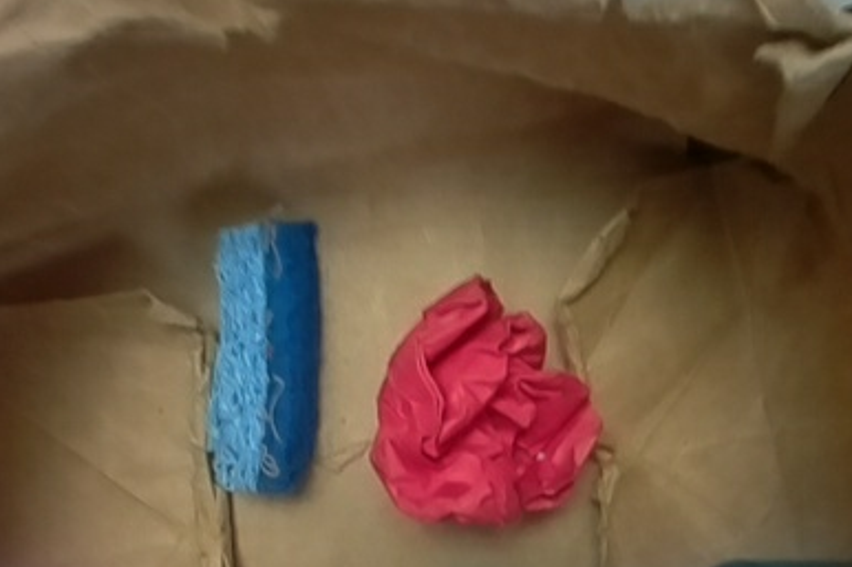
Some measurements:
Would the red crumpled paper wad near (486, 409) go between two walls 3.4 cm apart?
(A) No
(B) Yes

(A)

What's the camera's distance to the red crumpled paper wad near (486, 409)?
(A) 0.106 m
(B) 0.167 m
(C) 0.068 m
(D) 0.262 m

(B)

